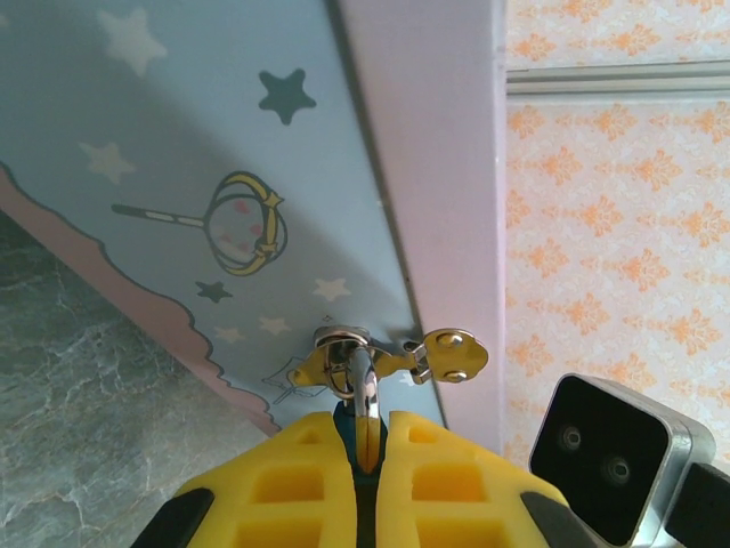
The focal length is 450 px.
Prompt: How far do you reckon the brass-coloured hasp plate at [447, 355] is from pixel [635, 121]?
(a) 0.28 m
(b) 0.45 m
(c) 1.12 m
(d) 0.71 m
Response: d

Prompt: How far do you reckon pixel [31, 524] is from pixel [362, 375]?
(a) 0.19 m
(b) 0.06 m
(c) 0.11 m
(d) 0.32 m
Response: c

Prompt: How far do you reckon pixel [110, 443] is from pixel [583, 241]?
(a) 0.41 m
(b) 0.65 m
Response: b

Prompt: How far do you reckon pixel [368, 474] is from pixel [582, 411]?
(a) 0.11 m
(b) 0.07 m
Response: a

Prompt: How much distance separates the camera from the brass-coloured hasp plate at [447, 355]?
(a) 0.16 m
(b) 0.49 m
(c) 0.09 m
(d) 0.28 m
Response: c

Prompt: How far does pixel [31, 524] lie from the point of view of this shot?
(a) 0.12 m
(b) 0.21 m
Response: a

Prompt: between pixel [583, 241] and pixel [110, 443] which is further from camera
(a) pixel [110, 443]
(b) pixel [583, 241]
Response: b

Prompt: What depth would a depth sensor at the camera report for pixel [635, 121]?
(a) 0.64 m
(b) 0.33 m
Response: a

